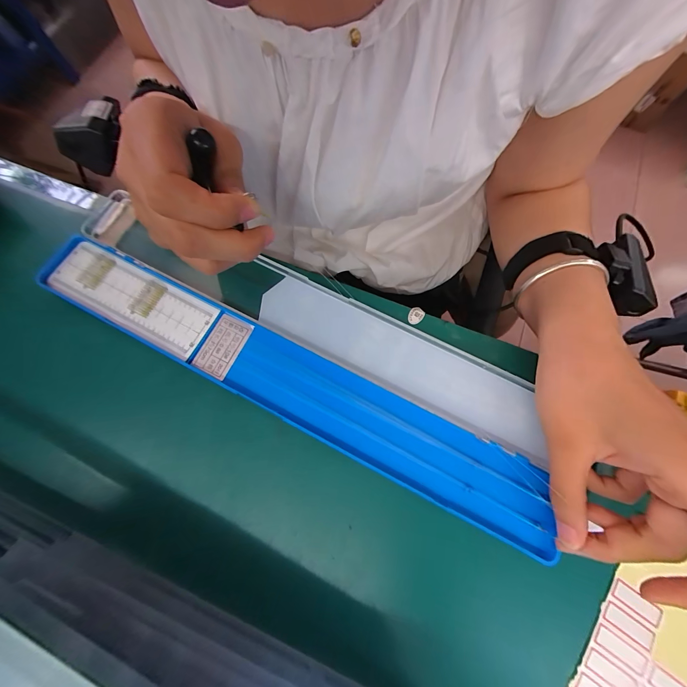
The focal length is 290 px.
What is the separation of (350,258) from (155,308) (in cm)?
18.6

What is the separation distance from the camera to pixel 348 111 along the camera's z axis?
177 millimetres

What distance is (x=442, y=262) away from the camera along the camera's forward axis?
1.118ft

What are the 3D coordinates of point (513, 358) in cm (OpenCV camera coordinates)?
(13.4, 1.2, 22.7)

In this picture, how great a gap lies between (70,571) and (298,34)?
341 millimetres

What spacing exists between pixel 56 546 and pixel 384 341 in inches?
10.44

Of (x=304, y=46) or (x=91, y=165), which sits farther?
(x=91, y=165)

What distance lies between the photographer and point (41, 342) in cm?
24.5

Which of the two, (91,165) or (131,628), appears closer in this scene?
(131,628)

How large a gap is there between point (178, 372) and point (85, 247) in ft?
1.071

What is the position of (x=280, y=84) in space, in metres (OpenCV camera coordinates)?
(-0.040, -0.163, 0.182)

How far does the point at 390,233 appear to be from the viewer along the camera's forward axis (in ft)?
1.078

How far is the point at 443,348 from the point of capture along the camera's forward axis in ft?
0.766

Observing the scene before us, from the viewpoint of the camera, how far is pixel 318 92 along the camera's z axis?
176mm

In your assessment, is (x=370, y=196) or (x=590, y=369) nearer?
(x=590, y=369)

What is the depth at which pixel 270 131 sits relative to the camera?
206mm

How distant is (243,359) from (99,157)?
0.182 metres

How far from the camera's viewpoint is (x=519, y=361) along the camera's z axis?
0.739ft

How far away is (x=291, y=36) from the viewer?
6.39 inches

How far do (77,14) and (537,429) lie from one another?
2047 mm

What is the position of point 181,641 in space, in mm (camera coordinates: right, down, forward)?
(-94, 172, 167)
